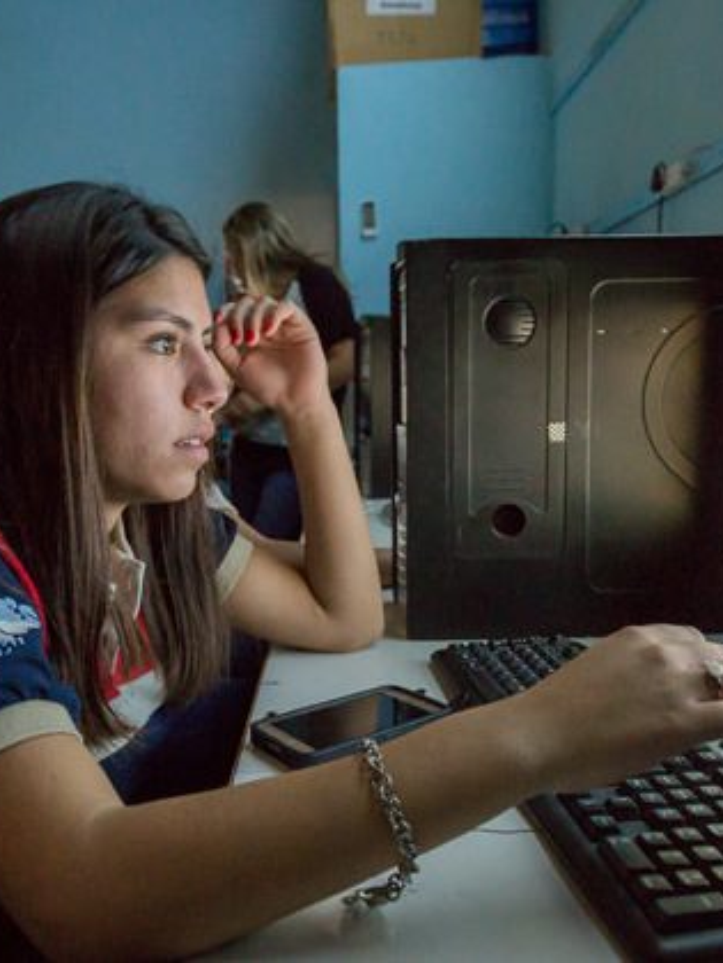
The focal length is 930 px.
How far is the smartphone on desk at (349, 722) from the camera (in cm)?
76.4
